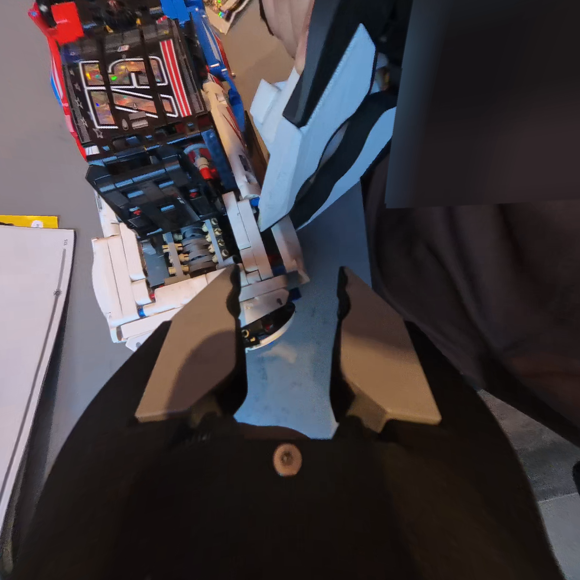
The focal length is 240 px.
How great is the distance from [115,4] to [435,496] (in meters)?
0.30

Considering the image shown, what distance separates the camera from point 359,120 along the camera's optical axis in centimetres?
13.7

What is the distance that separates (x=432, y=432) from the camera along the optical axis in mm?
58

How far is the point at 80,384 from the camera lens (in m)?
0.19

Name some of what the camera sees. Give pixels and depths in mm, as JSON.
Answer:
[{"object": "open instruction booklet", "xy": [28, 314], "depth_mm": 190}, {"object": "car", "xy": [150, 131], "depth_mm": 139}, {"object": "grey tabletop", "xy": [298, 361], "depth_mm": 219}]

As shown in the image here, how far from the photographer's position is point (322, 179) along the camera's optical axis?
6.09 inches

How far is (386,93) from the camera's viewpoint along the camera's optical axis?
5.25 inches

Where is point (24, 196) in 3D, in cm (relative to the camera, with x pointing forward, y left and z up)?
(20.0, 21.8, 7.7)

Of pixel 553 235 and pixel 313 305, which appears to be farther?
pixel 313 305

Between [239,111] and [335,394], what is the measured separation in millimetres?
217

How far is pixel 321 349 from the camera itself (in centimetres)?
22.3

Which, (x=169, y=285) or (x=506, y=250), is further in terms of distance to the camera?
(x=506, y=250)

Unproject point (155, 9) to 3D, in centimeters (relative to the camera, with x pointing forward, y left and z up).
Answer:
(17.3, 9.6, 20.0)

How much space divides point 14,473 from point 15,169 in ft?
0.75

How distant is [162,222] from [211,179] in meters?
0.04

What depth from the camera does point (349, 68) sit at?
0.334 feet

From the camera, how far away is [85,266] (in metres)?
0.20

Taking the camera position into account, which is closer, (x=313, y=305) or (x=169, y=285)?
(x=169, y=285)
